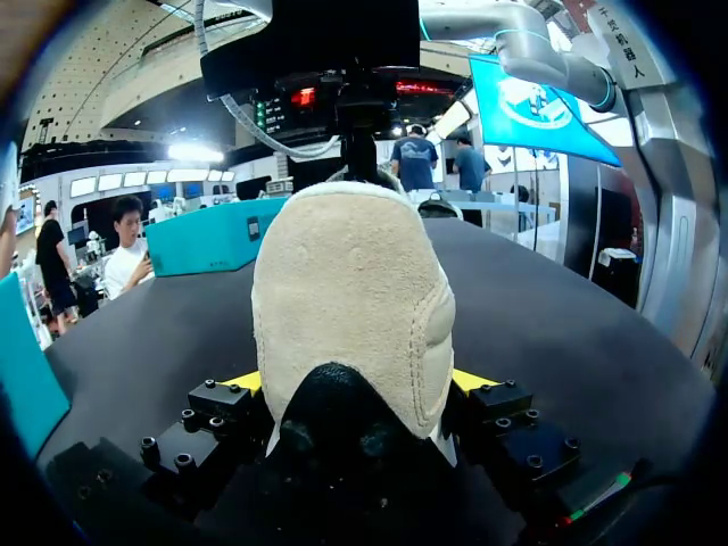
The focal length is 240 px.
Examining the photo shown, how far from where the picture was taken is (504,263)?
1.233 ft

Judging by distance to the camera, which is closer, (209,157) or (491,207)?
(491,207)

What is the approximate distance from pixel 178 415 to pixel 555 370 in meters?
0.280

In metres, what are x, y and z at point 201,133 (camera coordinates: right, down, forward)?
(-4.220, -3.837, 4.451)

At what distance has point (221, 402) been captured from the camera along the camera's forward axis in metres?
0.065

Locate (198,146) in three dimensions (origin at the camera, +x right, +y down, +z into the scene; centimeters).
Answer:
(-428.3, -348.4, 453.0)

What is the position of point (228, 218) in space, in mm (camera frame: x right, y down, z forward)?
(-266, -119, 417)

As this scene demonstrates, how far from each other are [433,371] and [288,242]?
63 millimetres

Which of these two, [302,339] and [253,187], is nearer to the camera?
[302,339]

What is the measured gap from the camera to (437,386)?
7.3 cm

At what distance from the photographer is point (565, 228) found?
1.333 m

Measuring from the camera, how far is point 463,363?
162 mm

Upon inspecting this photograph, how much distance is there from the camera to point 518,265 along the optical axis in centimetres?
36.0

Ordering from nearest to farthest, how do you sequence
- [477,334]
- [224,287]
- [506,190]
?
[477,334] < [224,287] < [506,190]

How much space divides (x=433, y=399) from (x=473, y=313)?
184 mm

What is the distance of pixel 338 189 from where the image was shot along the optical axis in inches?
2.93

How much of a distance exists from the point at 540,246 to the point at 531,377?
1878 mm

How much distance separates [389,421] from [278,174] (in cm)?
684.5

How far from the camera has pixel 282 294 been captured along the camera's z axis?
0.075 metres

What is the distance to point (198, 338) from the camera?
0.212m

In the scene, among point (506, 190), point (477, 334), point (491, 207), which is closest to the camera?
point (477, 334)

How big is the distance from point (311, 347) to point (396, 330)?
0.027 m

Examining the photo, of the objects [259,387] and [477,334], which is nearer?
[259,387]
